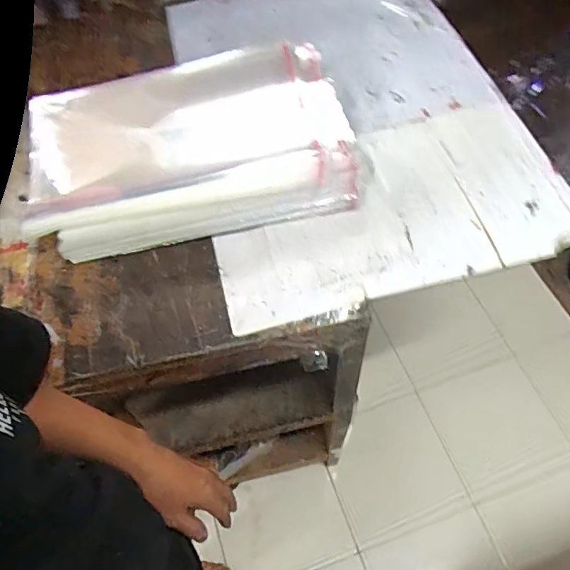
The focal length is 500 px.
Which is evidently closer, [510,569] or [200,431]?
[200,431]

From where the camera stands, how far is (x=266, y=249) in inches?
24.87

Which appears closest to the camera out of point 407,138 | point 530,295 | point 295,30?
point 407,138

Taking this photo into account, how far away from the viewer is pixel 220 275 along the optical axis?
2.074 ft

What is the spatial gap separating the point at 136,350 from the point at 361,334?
0.267 m

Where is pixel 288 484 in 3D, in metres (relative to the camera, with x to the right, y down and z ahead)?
(0.008, 0.520, 1.298)

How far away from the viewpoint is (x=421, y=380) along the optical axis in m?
1.373

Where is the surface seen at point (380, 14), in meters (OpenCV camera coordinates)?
(0.178, -0.502, 0.922)

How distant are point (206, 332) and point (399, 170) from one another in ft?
1.114

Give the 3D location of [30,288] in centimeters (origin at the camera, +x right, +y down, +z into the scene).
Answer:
(-32.8, 0.4, 64.2)

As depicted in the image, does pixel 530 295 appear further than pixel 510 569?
Yes

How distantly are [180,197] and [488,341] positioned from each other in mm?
1057

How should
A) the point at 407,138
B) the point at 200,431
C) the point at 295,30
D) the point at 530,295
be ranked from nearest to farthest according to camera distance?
the point at 407,138, the point at 200,431, the point at 295,30, the point at 530,295

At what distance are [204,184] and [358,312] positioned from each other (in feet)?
0.855

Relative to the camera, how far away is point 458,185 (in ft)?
2.207

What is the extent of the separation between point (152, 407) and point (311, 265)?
0.452 metres

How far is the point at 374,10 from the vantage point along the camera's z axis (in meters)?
0.933

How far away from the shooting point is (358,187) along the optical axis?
630 millimetres

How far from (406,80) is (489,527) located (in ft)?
3.367

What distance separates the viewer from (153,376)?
0.591 m

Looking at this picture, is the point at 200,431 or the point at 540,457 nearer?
the point at 200,431

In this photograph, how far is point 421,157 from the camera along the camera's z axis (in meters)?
0.696

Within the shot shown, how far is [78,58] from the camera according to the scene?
0.944 metres
